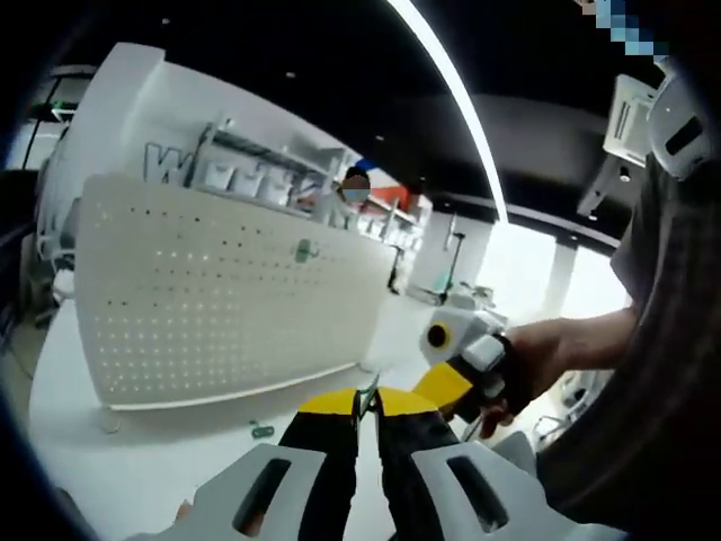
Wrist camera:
Determine the distance from the surface at (462,214) to the surface at (263,347). 5.95 meters.
Roughly how much farther back than the surface at (263,347) is the surface at (403,188)? 4.33 meters.
Which is more close to camera, the surface at (464,102) or the surface at (421,180)? The surface at (464,102).
